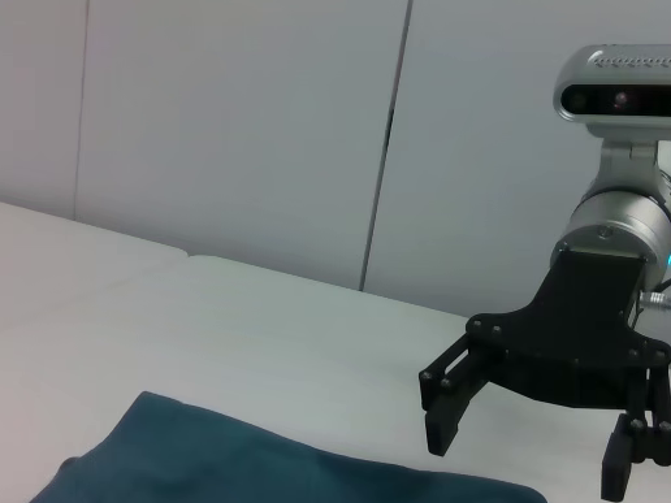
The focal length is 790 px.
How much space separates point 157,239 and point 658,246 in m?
0.650

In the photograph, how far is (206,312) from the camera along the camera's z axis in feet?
2.424

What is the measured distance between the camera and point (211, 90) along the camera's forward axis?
2.947 feet

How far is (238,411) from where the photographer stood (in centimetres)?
55.4

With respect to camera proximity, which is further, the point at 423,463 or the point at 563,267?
the point at 423,463

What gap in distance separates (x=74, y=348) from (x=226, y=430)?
247mm

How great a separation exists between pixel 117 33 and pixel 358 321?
17.39 inches

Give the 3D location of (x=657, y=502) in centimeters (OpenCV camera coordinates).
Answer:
(20.9, 16.3, 51.6)

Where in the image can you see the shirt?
(268,501)

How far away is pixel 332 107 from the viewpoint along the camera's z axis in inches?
33.88

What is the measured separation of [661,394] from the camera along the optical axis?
362 mm

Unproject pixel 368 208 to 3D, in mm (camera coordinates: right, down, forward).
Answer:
(37, -48, 875)

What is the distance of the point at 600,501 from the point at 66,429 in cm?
33.9

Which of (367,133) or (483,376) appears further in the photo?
(367,133)

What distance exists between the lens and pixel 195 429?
41.0 centimetres

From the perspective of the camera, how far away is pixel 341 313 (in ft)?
2.605

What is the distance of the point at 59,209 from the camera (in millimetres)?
991

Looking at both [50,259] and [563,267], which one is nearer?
[563,267]
